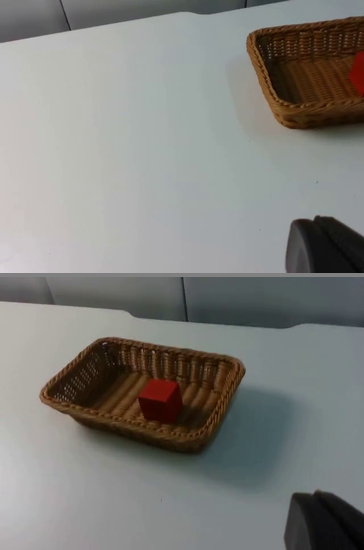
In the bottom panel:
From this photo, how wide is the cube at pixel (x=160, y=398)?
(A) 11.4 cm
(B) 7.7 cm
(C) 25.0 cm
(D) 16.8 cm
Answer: B
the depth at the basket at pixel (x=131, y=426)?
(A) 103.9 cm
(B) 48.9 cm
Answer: B
